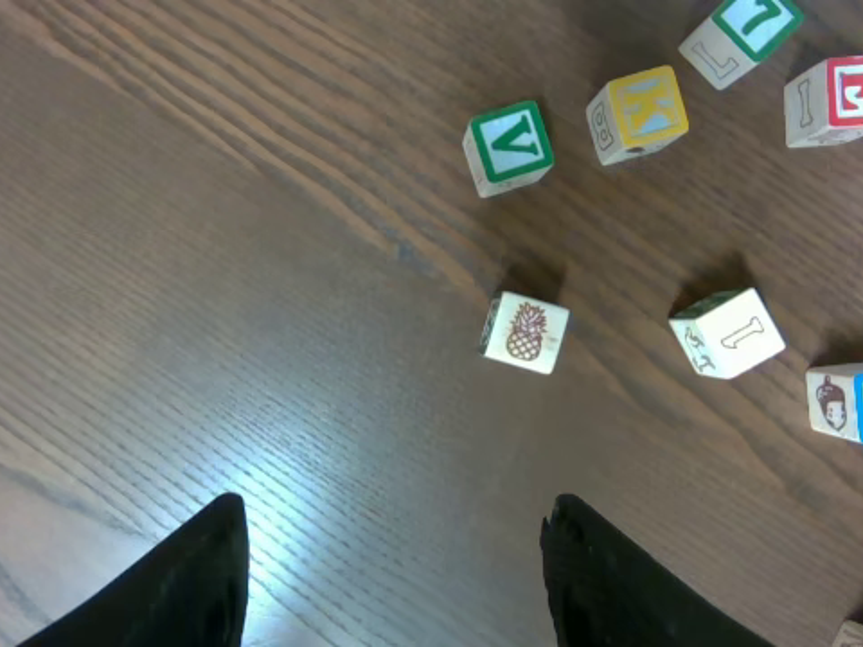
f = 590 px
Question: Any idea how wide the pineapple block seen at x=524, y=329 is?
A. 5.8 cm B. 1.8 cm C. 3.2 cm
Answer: C

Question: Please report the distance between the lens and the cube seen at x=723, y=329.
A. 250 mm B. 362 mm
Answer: A

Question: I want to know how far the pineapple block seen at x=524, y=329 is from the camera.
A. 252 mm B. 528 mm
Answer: A

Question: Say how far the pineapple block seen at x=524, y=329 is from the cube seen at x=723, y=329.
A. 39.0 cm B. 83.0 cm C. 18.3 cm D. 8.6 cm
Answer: D

